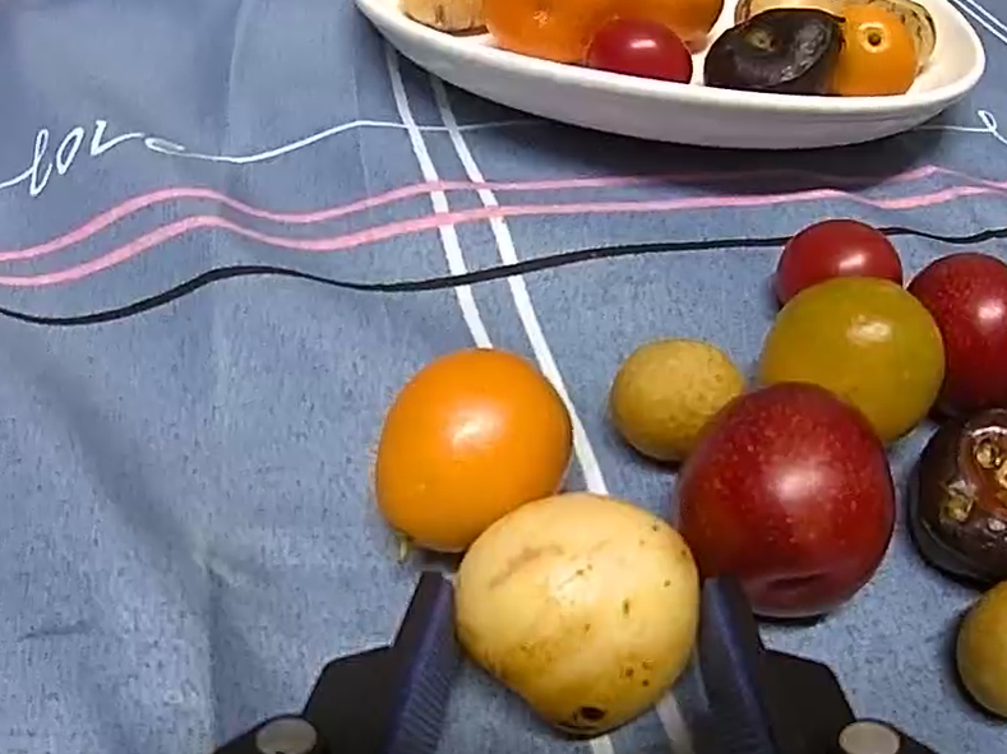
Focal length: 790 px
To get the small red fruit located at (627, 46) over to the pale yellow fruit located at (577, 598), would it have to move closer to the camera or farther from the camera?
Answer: closer
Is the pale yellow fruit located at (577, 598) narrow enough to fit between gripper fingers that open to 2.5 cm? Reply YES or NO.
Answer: NO
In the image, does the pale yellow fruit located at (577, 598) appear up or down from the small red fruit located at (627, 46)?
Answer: down
